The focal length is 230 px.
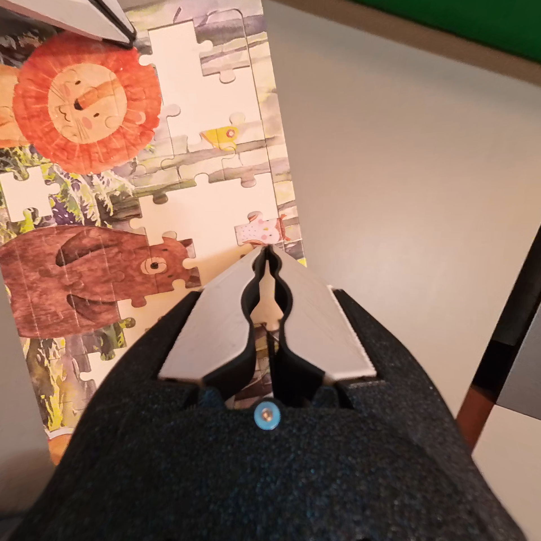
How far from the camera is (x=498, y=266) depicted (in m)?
0.15

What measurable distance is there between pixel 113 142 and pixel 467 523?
0.734ft

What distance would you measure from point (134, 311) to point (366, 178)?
18.7cm

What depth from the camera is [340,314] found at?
0.274ft

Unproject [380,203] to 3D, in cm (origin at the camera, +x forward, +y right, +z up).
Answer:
(15.4, 7.5, 4.5)

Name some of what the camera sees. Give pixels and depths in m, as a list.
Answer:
- half-done animal jigsaw puzzle [204, 96]: 0.151 m

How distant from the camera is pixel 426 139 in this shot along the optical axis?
0.490ft

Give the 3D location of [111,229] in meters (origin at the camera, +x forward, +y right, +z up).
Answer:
(0.160, -0.112, 0.029)

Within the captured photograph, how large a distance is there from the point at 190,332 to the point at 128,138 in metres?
0.15

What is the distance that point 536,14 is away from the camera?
0.12 metres

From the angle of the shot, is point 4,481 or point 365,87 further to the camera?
point 4,481

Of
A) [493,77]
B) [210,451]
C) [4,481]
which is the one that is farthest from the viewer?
[4,481]

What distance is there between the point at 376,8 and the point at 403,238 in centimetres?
14.6

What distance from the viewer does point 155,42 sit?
149 mm

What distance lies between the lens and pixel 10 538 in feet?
0.13

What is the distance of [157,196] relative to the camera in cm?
15.7

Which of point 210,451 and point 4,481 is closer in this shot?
point 210,451

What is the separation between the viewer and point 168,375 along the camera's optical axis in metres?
0.06
